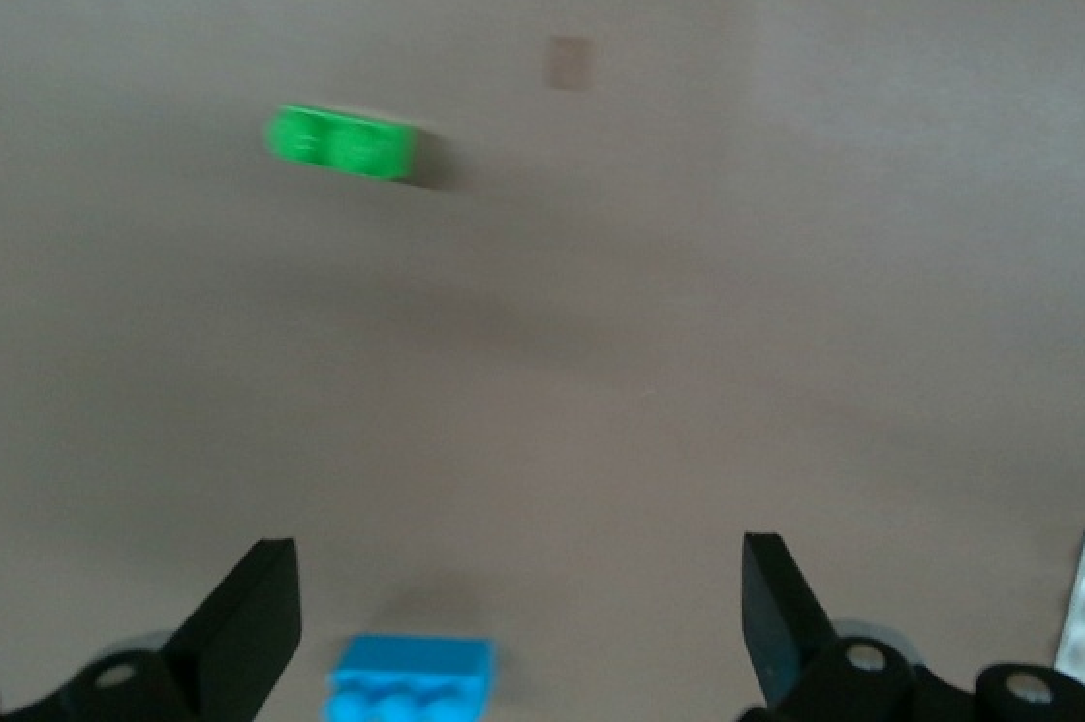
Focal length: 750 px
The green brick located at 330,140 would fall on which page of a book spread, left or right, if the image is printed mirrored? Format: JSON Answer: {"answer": "right"}
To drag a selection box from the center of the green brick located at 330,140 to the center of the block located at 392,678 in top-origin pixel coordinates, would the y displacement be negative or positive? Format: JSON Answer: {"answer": "positive"}
